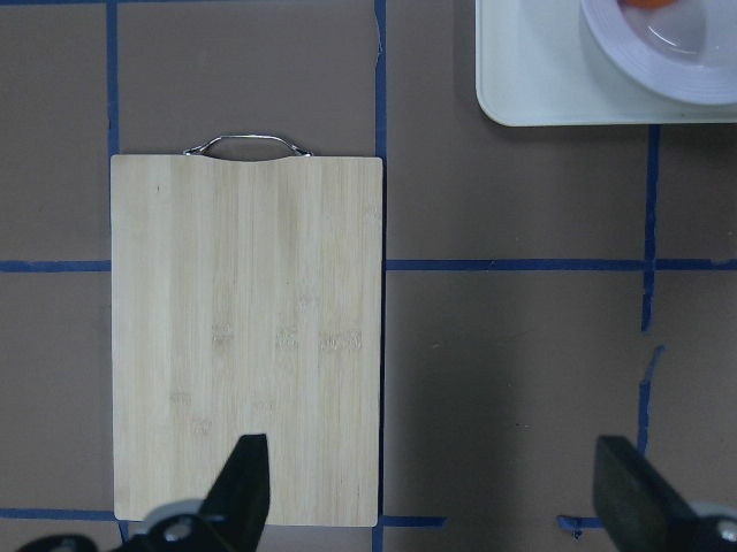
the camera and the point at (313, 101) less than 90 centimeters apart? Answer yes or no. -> Yes
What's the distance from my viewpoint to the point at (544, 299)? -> 47.8 centimeters
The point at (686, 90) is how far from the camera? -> 46.2 centimeters
